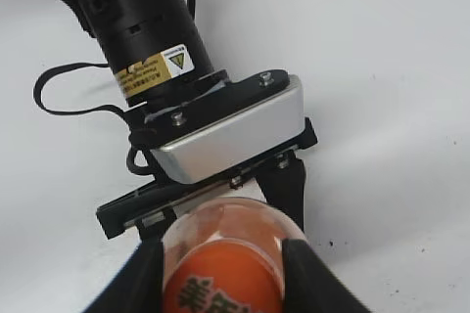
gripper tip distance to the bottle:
13 mm.
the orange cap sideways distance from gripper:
Left by 1 mm.
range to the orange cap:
107 mm.
